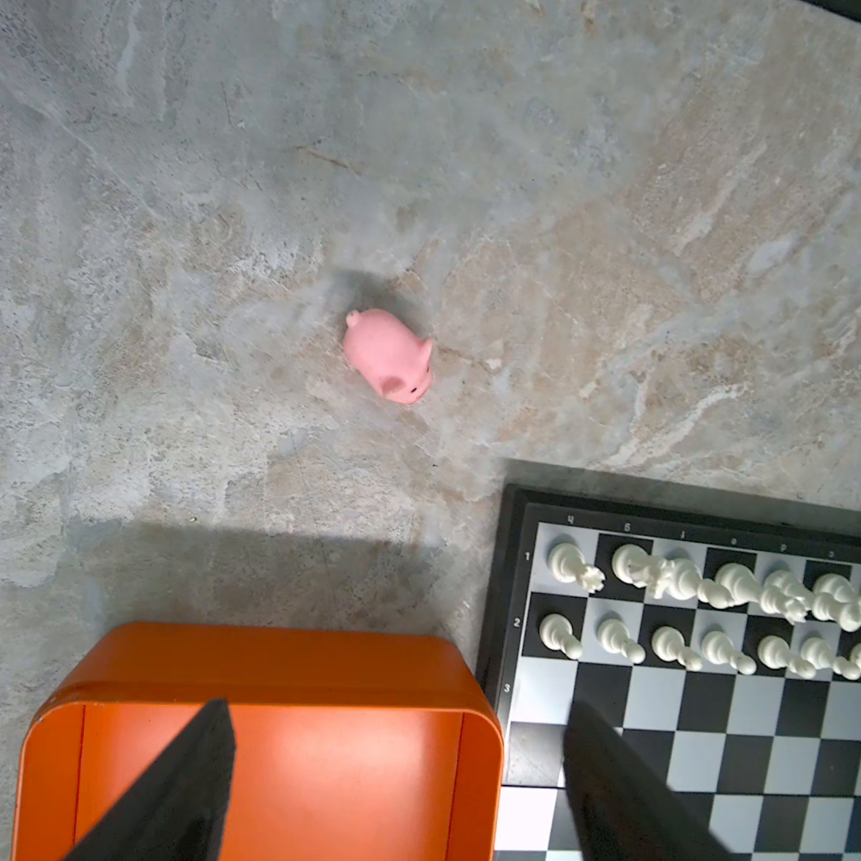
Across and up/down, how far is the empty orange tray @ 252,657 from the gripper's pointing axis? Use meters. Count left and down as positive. [+0.061, +0.088]
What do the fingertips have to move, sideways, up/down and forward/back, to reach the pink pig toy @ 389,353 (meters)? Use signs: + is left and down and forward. [+0.001, -0.021, +0.152]
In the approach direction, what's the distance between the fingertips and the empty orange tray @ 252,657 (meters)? 0.093
